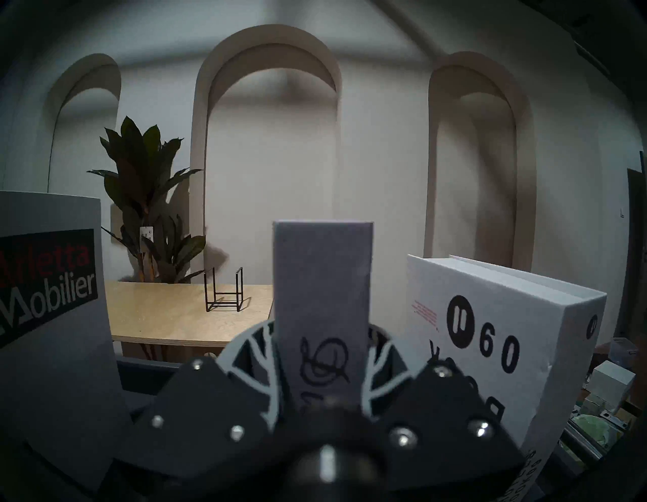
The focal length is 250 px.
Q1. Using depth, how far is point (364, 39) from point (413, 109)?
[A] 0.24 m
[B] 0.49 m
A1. B

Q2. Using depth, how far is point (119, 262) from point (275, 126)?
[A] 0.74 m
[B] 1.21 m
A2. B

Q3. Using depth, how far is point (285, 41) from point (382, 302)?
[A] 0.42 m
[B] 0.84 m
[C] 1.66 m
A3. C

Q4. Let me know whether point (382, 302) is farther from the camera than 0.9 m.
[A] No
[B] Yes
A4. B

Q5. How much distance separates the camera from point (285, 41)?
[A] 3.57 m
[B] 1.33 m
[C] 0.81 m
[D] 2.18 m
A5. B

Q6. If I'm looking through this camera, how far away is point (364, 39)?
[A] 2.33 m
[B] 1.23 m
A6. B

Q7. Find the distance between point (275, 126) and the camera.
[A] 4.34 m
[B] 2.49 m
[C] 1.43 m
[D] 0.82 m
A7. C

